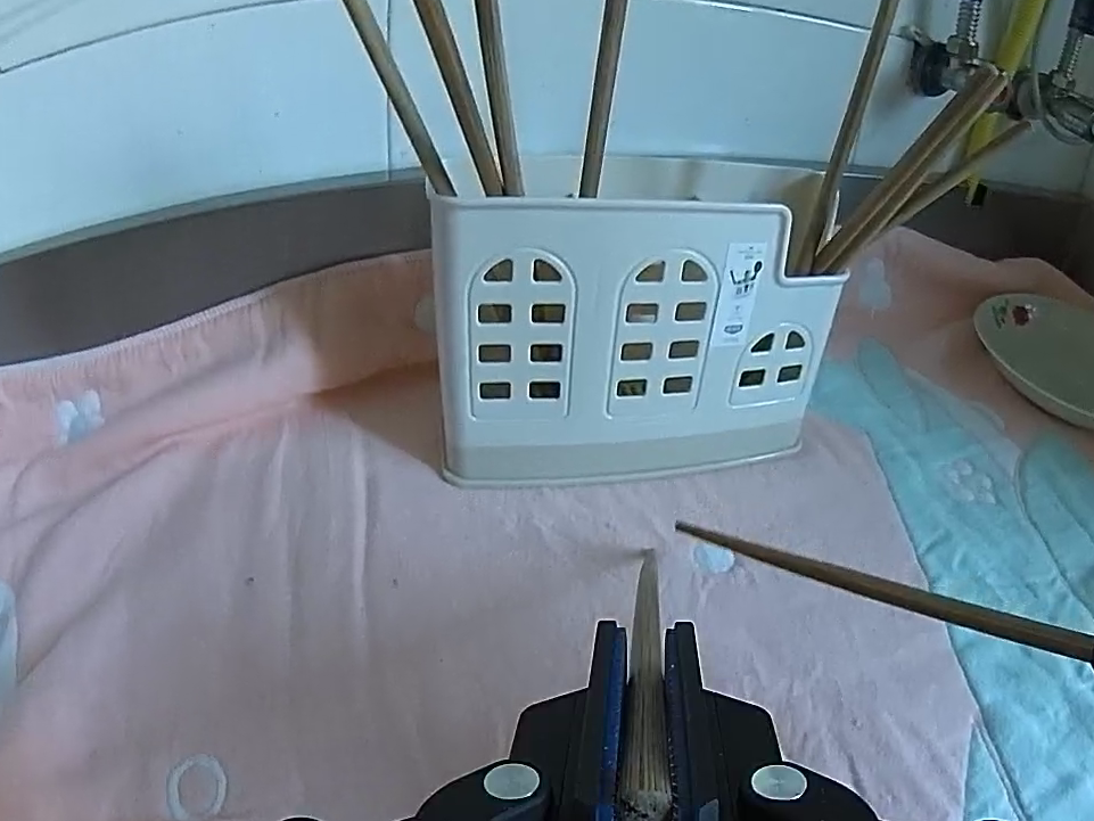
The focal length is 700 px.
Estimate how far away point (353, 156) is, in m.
0.345
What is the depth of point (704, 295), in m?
0.296
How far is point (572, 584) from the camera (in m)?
0.292
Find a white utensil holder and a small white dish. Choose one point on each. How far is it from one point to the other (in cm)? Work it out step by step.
White utensil holder: pixel (624, 334), depth ~ 29.8 cm
Small white dish: pixel (1079, 364), depth ~ 49.8 cm
Difference across the image ~ 36.9 cm
Depth difference = 49.8 - 29.8 = 20.0 cm
Distance = sqrt(difference across the image**2 + depth difference**2) = sqrt(36.9**2 + 20.0**2) = 42.0 cm
